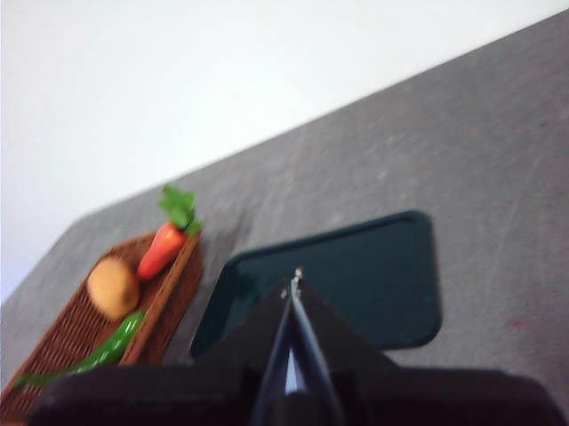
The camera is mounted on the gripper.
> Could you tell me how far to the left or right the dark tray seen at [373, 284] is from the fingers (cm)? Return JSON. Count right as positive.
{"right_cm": 7.9}
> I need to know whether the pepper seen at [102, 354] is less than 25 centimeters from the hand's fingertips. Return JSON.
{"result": false}
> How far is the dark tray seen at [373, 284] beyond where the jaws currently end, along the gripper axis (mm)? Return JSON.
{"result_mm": 233}
